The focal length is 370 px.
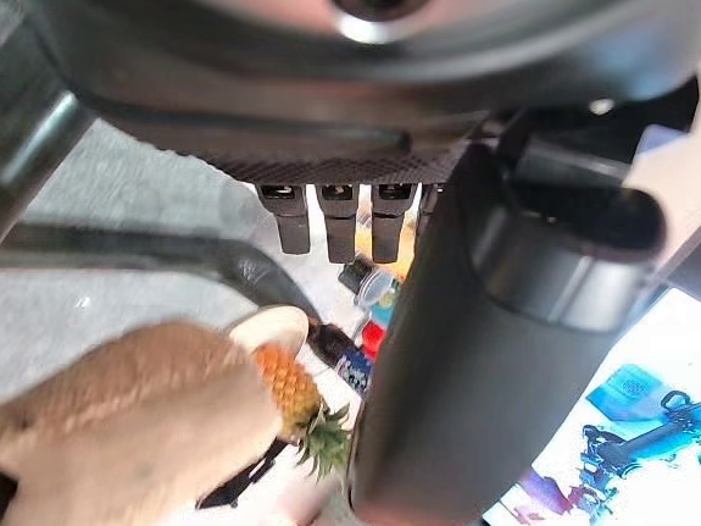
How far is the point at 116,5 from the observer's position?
0.147ft

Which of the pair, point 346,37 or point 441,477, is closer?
point 346,37

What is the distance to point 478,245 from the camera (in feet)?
0.185

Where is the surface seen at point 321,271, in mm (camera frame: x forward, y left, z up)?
(537, 44, -14)

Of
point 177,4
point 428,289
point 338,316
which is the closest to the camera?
point 177,4

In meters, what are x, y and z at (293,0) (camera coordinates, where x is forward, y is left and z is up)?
(0.044, 0.007, 0.030)

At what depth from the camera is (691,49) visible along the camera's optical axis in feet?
0.142

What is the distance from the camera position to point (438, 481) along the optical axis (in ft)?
0.243

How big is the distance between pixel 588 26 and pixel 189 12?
46 millimetres

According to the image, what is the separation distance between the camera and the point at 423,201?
15.0cm

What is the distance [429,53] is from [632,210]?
0.118ft

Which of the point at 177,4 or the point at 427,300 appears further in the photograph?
the point at 427,300

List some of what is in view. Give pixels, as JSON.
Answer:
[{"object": "cloth", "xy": [116, 425]}]

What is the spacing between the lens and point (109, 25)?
47 mm

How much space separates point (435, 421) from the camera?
0.068m

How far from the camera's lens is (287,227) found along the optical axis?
0.521 ft
